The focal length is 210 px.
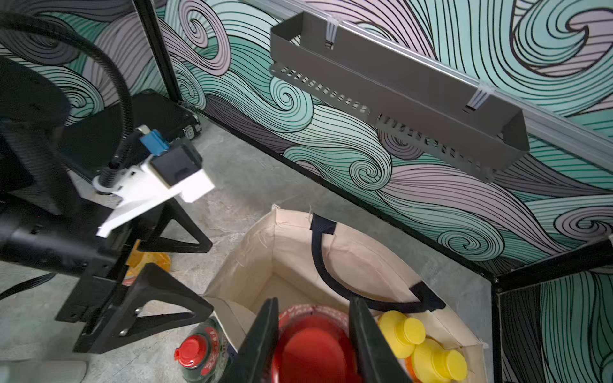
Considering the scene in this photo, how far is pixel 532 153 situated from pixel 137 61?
100.2cm

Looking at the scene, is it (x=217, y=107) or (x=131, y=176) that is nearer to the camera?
(x=131, y=176)

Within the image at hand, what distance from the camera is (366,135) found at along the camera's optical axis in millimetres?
552

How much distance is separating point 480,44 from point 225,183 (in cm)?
62.1

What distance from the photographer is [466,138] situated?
29.9 cm

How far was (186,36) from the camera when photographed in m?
0.61

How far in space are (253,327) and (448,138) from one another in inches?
13.50

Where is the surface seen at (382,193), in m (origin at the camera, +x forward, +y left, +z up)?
(0.641, -0.211, -0.010)

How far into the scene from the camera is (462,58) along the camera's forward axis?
1.206ft

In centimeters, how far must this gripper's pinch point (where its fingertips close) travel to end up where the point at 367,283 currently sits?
30.7

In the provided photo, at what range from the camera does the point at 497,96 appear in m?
0.35

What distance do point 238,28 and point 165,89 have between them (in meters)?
0.40

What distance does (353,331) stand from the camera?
71 millimetres

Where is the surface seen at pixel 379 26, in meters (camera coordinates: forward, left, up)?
(0.384, -0.120, 0.271)

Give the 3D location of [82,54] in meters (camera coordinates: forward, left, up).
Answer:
(0.524, 0.562, 0.306)

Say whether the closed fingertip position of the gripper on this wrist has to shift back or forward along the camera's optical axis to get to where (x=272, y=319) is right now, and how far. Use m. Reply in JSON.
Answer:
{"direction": "back", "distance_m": 0.024}

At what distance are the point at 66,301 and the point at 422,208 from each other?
66.9 cm

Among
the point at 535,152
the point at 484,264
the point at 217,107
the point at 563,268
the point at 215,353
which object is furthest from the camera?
the point at 217,107

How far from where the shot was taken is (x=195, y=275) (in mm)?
475

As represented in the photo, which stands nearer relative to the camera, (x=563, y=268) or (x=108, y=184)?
(x=108, y=184)

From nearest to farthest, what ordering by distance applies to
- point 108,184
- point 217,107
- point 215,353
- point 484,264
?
point 108,184
point 215,353
point 484,264
point 217,107

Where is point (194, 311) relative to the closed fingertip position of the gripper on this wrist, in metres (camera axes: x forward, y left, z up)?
(0.108, 0.112, -0.056)

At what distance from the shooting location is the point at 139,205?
0.577 feet

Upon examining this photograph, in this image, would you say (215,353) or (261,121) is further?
(261,121)

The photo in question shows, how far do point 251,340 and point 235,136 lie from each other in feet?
2.41

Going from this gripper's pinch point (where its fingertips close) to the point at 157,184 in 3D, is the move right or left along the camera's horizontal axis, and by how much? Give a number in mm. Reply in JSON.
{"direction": "left", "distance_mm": 131}

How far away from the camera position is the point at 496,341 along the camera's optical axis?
54.0cm
